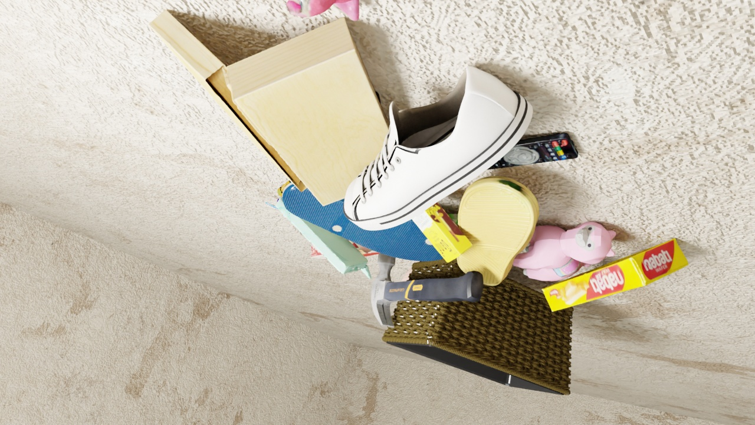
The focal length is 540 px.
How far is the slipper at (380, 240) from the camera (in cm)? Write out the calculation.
Edges: (284, 205), (436, 249)
Physical span across the view ≈ 24.9 cm
Span in pixels = √((436 − 284)² + (249 − 205)²) = 158 px
Depth = focal length × physical span ÷ span in pixels = 540 × 24.9 ÷ 158 = 85.1 cm
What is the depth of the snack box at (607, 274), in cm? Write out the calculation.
Edges: (548, 304), (683, 253)
Physical span across the view ≈ 21.2 cm
Span in pixels = √((683 − 548)² + (304 − 253)²) = 144 px
Depth = focal length × physical span ÷ span in pixels = 540 × 21.2 ÷ 144 = 79.5 cm
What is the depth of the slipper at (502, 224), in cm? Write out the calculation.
Edges: (496, 177), (496, 285)
Physical span across the view ≈ 15.1 cm
Span in pixels = 285 − 177 = 108 px
Depth = focal length × physical span ÷ span in pixels = 540 × 15.1 ÷ 108 = 75.5 cm
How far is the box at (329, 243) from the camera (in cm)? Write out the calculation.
Edges: (281, 198), (354, 271)
Physical span across the view ≈ 18.6 cm
Span in pixels = √((354 − 281)² + (271 − 198)²) = 103 px
Depth = focal length × physical span ÷ span in pixels = 540 × 18.6 ÷ 103 = 97.5 cm
